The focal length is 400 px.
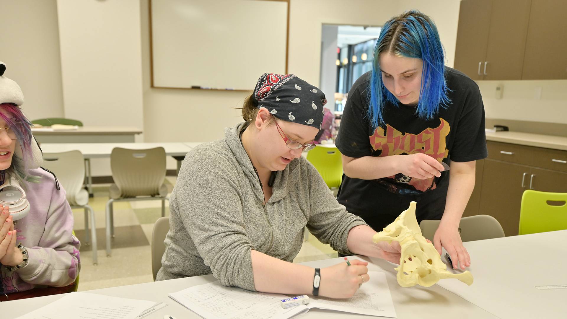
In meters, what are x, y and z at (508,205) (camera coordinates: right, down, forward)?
(2.07, 0.42, 3.70)

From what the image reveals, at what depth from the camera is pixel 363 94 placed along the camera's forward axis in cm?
155

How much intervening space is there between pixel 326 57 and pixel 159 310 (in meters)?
8.98

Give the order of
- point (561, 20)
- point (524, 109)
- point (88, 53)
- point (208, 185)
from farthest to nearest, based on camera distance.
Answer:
point (88, 53), point (524, 109), point (561, 20), point (208, 185)

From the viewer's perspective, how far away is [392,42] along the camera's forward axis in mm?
1324

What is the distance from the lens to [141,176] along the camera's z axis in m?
3.17

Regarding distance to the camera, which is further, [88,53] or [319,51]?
[319,51]

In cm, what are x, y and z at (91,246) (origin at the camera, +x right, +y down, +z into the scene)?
(-160, 72, 336)

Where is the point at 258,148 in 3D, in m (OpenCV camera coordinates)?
(-0.08, -0.03, 1.21)

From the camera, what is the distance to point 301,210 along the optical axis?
4.41ft

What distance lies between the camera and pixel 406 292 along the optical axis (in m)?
1.14

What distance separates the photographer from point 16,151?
1268mm

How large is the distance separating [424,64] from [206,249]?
904mm

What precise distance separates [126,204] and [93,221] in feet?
5.64

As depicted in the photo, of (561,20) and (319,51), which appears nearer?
(561,20)

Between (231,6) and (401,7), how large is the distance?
272 cm

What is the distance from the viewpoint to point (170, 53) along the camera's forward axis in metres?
5.79

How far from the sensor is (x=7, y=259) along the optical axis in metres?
1.15

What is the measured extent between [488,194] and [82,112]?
503cm

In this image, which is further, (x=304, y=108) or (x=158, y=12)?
(x=158, y=12)

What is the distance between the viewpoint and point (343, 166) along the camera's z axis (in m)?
1.65

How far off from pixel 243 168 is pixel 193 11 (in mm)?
5158

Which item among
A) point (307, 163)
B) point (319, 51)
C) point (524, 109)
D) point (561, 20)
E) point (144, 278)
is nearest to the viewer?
point (307, 163)
